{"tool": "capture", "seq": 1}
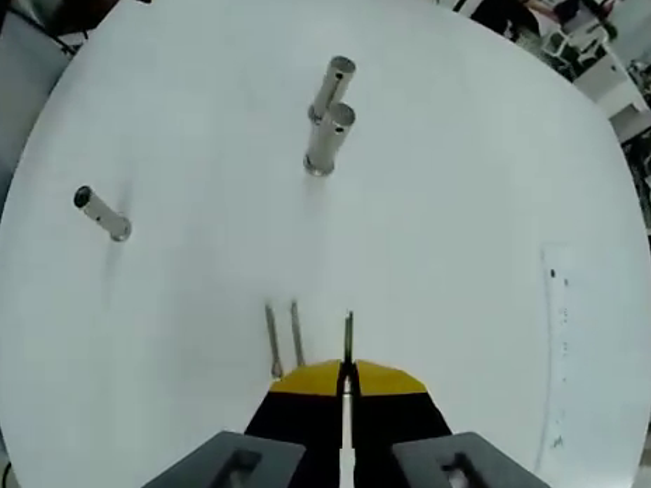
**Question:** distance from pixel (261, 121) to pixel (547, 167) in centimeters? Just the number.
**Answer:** 37.7

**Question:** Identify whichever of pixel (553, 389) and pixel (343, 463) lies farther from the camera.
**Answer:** pixel (553, 389)

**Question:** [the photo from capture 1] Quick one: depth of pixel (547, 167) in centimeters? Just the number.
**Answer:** 32.0

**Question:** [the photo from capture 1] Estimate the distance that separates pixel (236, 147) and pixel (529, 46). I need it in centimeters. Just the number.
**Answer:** 265.6

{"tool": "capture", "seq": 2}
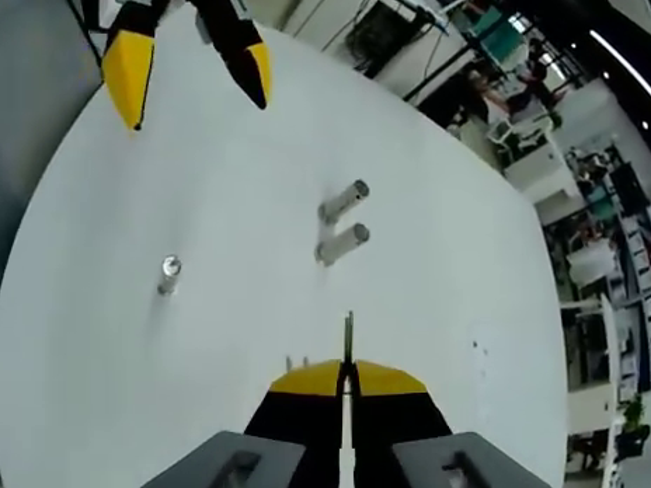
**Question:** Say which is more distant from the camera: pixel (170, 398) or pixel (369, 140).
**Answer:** pixel (369, 140)

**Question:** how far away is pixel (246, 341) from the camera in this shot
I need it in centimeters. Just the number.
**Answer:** 24.1

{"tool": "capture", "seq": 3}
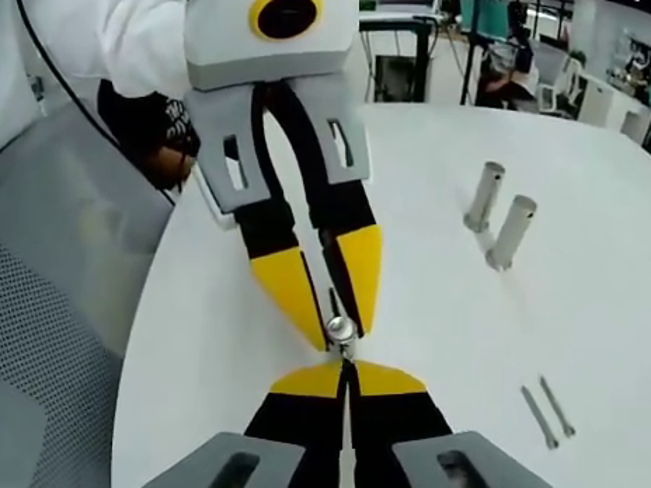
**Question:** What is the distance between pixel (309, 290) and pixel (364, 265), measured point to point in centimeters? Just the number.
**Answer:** 2.6

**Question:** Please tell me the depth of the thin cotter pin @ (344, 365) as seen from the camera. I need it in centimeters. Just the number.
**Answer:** 11.2

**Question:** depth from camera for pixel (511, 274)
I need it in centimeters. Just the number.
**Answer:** 21.7

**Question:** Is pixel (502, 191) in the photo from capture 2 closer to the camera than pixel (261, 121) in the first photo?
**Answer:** No

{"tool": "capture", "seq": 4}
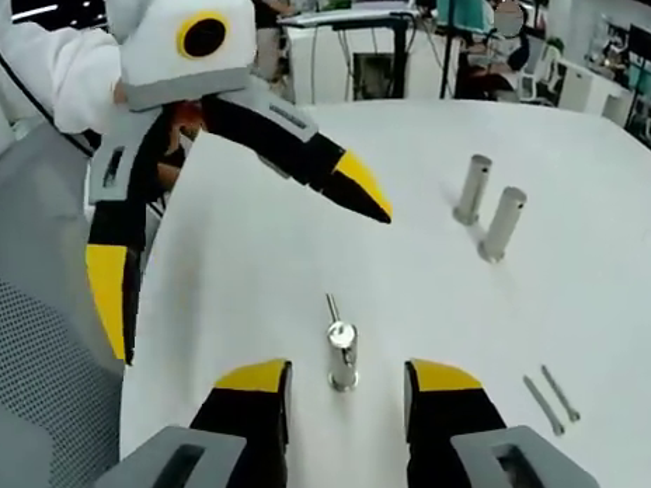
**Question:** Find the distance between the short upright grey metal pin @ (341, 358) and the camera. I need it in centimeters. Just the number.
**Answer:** 13.2

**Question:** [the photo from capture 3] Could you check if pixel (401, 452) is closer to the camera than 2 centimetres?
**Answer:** No

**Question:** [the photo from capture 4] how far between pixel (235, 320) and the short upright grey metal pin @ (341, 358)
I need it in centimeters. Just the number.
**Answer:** 10.1

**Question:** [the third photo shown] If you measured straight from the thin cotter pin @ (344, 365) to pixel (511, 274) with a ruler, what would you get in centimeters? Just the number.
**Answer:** 18.4

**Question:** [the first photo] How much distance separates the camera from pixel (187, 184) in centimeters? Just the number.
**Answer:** 20.2

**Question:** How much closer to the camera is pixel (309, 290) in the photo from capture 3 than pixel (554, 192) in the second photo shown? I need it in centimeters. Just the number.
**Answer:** 262.3

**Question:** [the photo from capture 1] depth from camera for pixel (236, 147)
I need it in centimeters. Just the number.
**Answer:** 21.9

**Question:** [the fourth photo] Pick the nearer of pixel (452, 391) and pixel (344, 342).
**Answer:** pixel (452, 391)

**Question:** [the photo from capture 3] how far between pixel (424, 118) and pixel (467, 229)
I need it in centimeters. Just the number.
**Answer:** 28.0

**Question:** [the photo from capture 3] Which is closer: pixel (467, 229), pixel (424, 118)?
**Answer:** pixel (467, 229)

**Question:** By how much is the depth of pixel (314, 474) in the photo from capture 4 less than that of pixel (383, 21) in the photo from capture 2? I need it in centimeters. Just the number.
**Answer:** 160.1

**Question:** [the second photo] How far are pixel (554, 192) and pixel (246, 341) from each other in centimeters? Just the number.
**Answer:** 382.6

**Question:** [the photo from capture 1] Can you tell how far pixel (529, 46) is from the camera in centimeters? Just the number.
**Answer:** 156.8

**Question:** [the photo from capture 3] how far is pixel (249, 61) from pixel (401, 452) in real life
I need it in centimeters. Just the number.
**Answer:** 14.0

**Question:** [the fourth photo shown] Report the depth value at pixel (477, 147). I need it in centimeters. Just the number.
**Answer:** 36.9

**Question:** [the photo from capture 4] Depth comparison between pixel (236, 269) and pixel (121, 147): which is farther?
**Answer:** pixel (236, 269)

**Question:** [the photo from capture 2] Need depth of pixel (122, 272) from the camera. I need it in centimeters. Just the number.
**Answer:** 20.2

